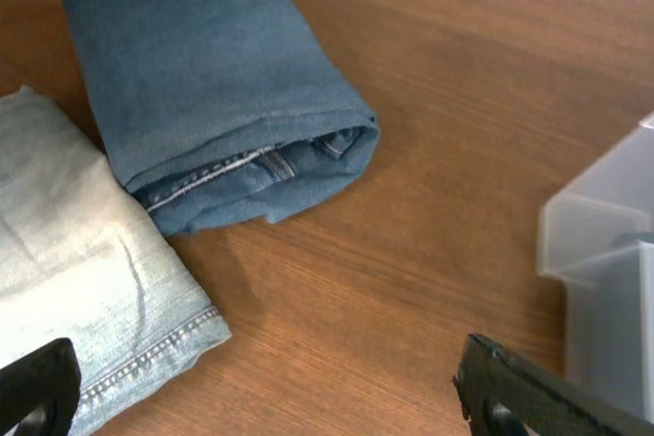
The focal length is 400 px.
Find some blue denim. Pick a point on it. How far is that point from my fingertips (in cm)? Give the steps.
Where the fingertips would meet: at (268, 358), depth ~ 9.5 cm
Blue denim: at (237, 122), depth ~ 26.8 cm
Ahead = object depth - fingertip depth = 26.8 - 9.5 = 17.3 cm
Right of the fingertips ~ -2.2 cm
Down from the fingertips ~ -9.9 cm
Distance = sqrt(ahead**2 + right**2 + down**2) = sqrt(17.3**2 + (-2.2)**2 + (-9.9)**2) = 20.1 cm
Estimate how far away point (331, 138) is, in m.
0.30
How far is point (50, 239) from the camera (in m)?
0.27
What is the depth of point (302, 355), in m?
0.28
